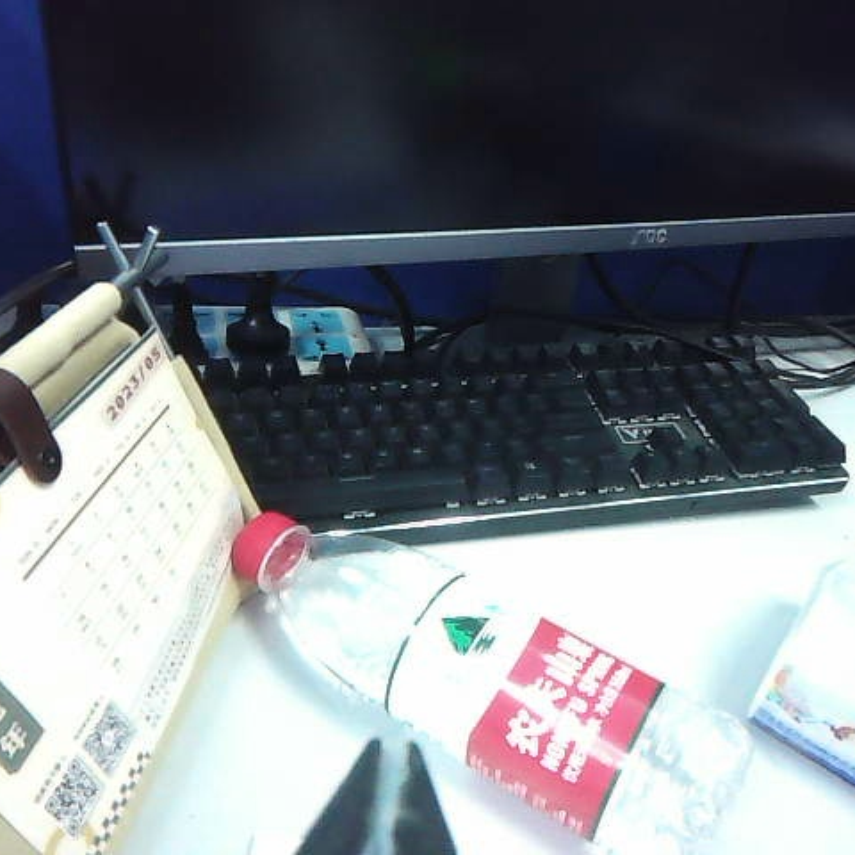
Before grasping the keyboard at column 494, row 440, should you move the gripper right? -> yes
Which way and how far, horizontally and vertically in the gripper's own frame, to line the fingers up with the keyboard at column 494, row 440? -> right 19 millimeters, then down 148 millimeters
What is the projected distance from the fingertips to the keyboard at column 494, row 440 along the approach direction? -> roughly 334 millimeters
